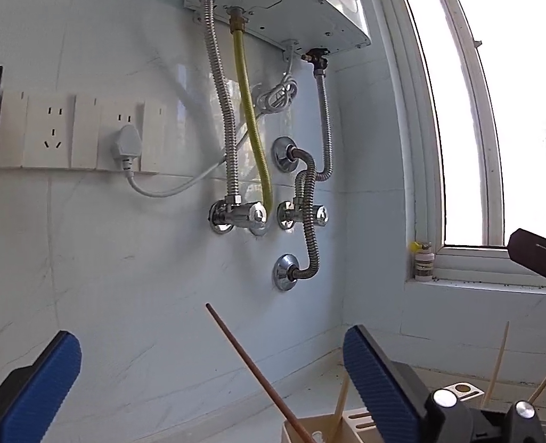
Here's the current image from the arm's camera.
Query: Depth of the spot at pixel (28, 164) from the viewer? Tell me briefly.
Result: The spot at pixel (28, 164) is at a depth of 10.3 inches.
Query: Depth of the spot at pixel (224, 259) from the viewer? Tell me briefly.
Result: The spot at pixel (224, 259) is at a depth of 18.5 inches.
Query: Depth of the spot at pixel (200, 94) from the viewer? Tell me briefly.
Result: The spot at pixel (200, 94) is at a depth of 17.2 inches.
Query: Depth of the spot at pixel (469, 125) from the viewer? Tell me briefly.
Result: The spot at pixel (469, 125) is at a depth of 25.0 inches.
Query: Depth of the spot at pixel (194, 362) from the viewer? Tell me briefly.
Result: The spot at pixel (194, 362) is at a depth of 16.8 inches.
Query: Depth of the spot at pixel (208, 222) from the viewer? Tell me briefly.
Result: The spot at pixel (208, 222) is at a depth of 17.6 inches.
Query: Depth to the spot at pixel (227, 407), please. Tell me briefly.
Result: Seen from the camera, the spot at pixel (227, 407) lies at a depth of 18.5 inches.
